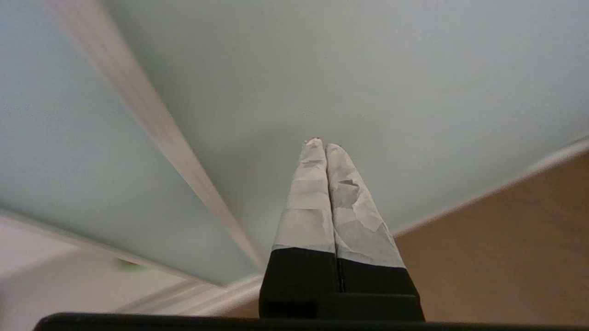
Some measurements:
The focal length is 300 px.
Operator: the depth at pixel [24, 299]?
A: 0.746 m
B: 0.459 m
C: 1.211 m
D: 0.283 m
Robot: A
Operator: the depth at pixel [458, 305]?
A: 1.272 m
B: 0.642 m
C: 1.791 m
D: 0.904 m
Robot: D
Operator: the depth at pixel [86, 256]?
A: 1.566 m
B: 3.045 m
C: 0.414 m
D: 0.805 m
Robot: D
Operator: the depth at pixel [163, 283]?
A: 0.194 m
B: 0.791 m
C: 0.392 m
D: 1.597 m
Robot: B
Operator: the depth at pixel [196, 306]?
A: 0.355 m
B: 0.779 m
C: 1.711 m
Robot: B
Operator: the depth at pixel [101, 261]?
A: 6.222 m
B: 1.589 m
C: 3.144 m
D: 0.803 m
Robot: D
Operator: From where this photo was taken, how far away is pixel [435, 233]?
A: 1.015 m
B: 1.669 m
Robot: A
